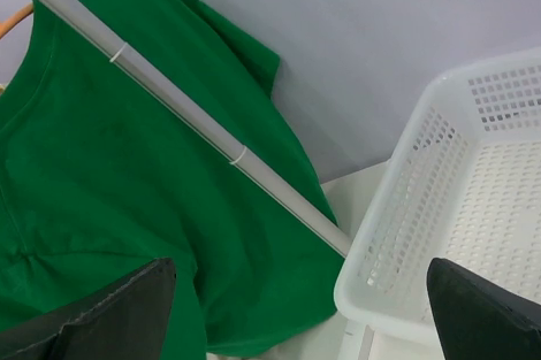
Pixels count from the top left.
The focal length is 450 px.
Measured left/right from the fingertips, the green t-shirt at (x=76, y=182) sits 19 cm left.
